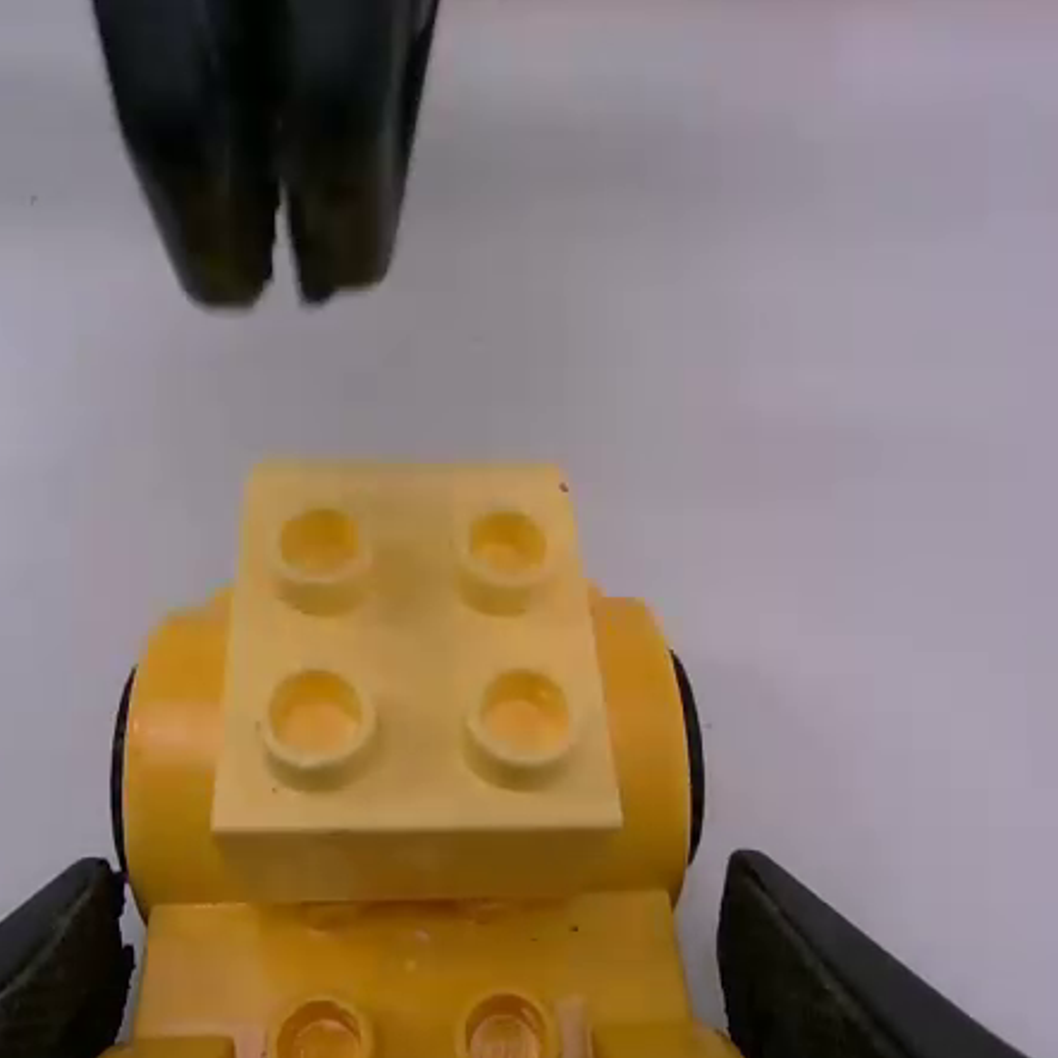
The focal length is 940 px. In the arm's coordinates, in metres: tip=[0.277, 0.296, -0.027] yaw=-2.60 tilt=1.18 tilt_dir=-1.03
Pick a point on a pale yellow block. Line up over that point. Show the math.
Pale yellow block: pixel (416, 786)
Going straight down, the gripper lands at: (425, 913)
Offset right in the image ≈ -0.001 m
Offset up in the image ≈ 0.001 m
Image right, in the arm's axes = (cos(yaw), sin(yaw)) = (cos(-2.60), sin(-2.60)) = (-0.857, -0.516)
Image up, in the arm's axes = (-sin(yaw), cos(yaw)) = (0.516, -0.857)
Move = offset right · image right + offset up · image up = -0.001 · (-0.857, -0.516) + 0.001 · (0.516, -0.857) = (0.001, 0.000) m
Target = tip + move = (0.277, 0.296) + (0.001, 0.000) = (0.278, 0.296) m
Length of the move = √(0.001² + 0.000²) = 0.001 m
Lined up before moving (within 0.02 m)? 0.001 < 0.02, so yes
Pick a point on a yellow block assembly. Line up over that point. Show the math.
Yellow block assembly: pixel (416, 856)
Going straight down, the gripper lands at: (425, 913)
Offset right in the image ≈ -0.001 m
Offset up in the image ≈ -0.003 m
Image right, in the arm's axes = (cos(yaw), sin(yaw)) = (cos(-2.60), sin(-2.60)) = (-0.857, -0.516)
Image up, in the arm's axes = (-sin(yaw), cos(yaw)) = (0.516, -0.857)
Move = offset right · image right + offset up · image up = -0.001 · (-0.857, -0.516) + (-0.003) · (0.516, -0.857) = (-0.001, 0.003) m
Target = tip + move = (0.277, 0.296) + (-0.001, 0.003) = (0.276, 0.299) m
Length of the move = √((-0.001)² + 0.003²) = 0.003 m
Lined up before moving (within 0.02 m)? 0.003 < 0.02, so yes
